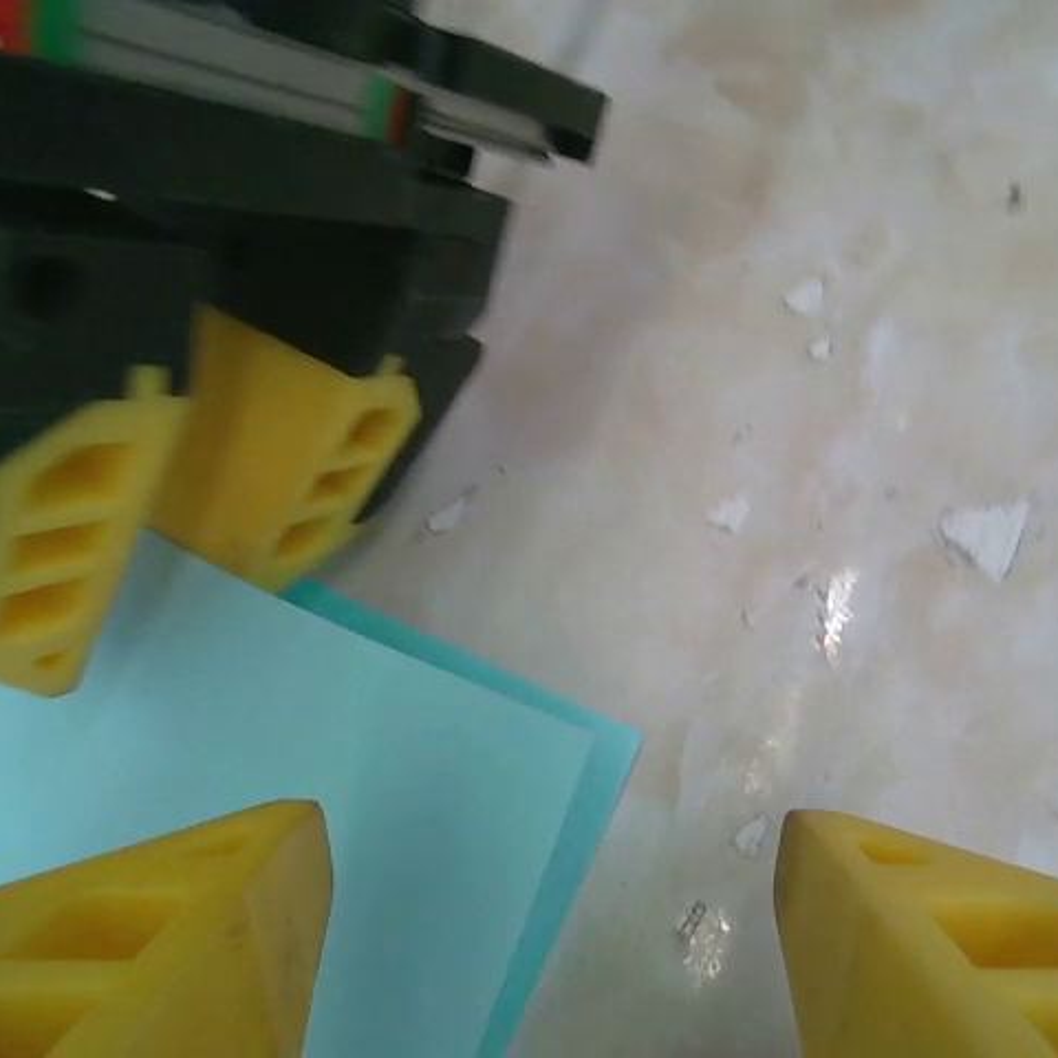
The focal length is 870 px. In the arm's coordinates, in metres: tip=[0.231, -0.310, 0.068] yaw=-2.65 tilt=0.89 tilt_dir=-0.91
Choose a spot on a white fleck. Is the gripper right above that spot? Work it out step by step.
White fleck: at (979, 534)
Spot straight below the gripper: (615, 876)
Offset right in the picture ≈ 0.064 m
Offset up in the picture ≈ 0.053 m
Picture right, in the arm's axes = (cos(yaw), sin(yaw)) = (cos(-2.65), sin(-2.65)) = (-0.882, -0.472)
Picture up, in the arm's axes = (-sin(yaw), cos(yaw)) = (0.472, -0.882)
Move = offset right * picture right + offset up * picture up = 0.064 * (-0.882, -0.472) + 0.053 * (0.472, -0.882) = (-0.031, -0.077) m
Target = tip + move = (0.231, -0.310) + (-0.031, -0.077) = (0.200, -0.387) m
Distance to move = sqrt((-0.031)^2 + (-0.077)^2) = 0.083 m
Lined up (within 0.02 m)? 0.083 >= 0.02, so no
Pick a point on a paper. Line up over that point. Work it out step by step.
Paper: at (223, 699)
Spot straight below the gripper: (615, 876)
Offset right in the picture ≈ -0.056 m
Offset up in the picture ≈ 0.024 m
Picture right, in the arm's axes = (cos(yaw), sin(yaw)) = (cos(-2.65), sin(-2.65)) = (-0.882, -0.472)
Picture up, in the arm's axes = (-sin(yaw), cos(yaw)) = (0.472, -0.882)
Move = offset right * picture right + offset up * picture up = -0.056 * (-0.882, -0.472) + 0.024 * (0.472, -0.882) = (0.061, 0.005) m
Target = tip + move = (0.231, -0.310) + (0.061, 0.005) = (0.292, -0.305) m
Distance to move = sqrt(0.061^2 + 0.005^2) = 0.061 m
Lined up before moving (within 0.02 m)? 0.061 >= 0.02, so no
